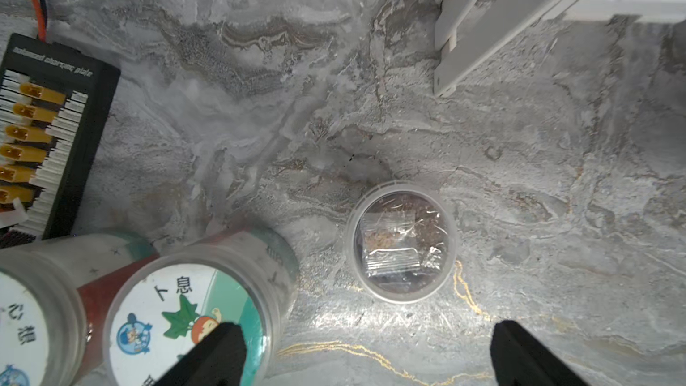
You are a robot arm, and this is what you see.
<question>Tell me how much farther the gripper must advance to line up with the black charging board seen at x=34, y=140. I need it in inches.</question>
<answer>5.3</answer>
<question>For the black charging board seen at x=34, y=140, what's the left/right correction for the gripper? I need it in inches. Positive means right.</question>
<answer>-9.2</answer>
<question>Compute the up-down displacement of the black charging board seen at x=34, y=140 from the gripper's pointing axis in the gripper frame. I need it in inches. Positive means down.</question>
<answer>-0.4</answer>
